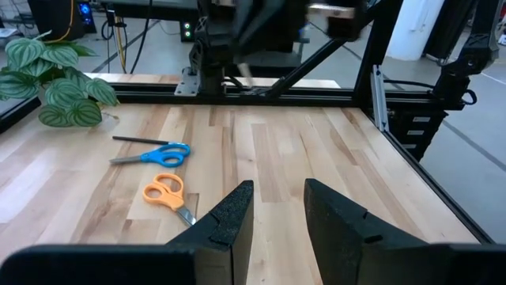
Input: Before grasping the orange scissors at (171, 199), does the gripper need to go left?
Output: Yep.
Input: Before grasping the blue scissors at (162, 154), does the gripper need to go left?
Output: Yep.
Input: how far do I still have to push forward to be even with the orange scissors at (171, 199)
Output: 19.9 cm.
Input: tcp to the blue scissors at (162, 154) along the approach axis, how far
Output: 29.2 cm.
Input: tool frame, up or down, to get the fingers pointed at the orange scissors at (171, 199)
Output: Down.
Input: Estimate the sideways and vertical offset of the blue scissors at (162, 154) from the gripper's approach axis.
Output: 16.4 cm to the left, 10.3 cm down.
